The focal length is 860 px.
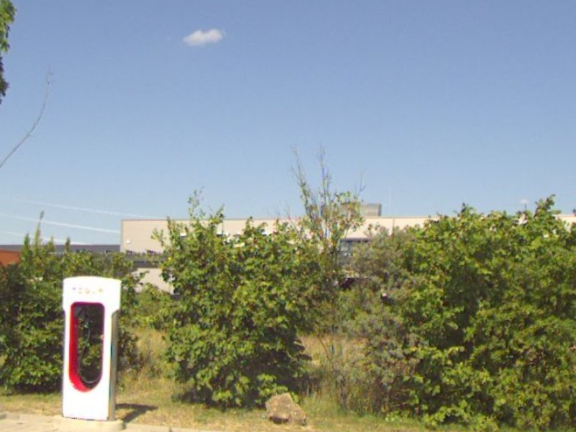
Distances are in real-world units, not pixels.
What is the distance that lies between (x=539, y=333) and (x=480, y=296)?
81cm

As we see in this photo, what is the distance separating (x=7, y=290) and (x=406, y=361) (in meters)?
6.41

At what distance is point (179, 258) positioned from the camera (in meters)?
13.1

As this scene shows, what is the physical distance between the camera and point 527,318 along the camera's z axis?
35.6ft

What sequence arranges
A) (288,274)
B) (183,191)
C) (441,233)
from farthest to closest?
(183,191)
(288,274)
(441,233)

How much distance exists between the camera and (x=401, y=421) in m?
10.9

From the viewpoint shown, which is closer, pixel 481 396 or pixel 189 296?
pixel 481 396

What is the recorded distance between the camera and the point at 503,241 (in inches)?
467

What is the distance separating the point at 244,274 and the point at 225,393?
1736 mm

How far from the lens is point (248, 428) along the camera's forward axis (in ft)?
32.0

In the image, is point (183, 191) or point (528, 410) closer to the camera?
point (528, 410)

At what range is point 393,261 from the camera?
37.9ft

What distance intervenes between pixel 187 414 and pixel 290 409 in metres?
1.38

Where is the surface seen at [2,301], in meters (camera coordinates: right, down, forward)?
(-4.52, 1.27, 13.13)

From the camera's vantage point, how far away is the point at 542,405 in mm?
10922

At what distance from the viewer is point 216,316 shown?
12.5m

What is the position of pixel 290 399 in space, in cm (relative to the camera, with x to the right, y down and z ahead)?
(3, 222, 1077)

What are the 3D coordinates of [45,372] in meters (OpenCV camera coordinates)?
(-3.87, 2.38, 13.19)

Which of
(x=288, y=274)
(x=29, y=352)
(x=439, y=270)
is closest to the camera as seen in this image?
(x=439, y=270)

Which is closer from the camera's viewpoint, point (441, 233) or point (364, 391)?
point (441, 233)

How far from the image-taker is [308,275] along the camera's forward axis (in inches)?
513

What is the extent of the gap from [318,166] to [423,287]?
2270 millimetres

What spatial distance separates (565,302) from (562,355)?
2.10 feet
